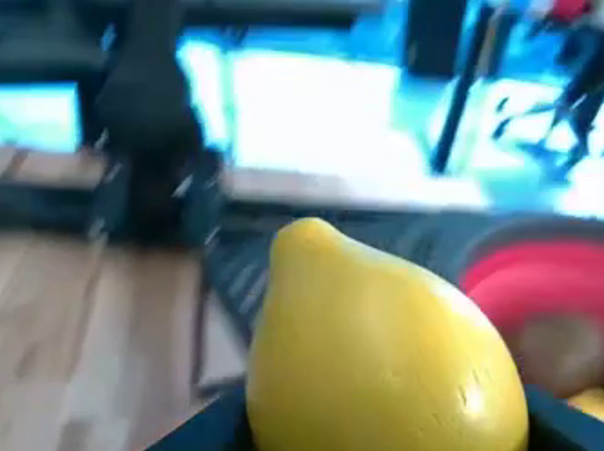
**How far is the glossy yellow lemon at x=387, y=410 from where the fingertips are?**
1.1 inches

